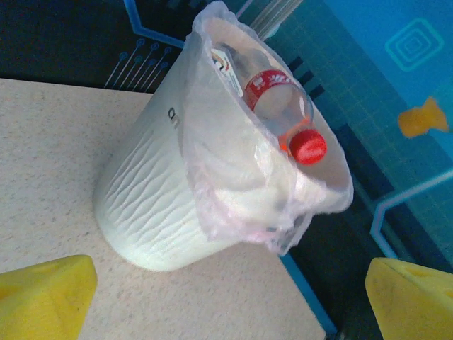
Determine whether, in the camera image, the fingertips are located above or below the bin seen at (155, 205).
In the camera image, the fingertips are below the bin seen at (155, 205).
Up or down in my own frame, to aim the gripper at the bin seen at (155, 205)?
It's down.
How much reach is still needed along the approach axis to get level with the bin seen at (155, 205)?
That'd be 19.4 centimeters.
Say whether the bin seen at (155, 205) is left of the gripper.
yes
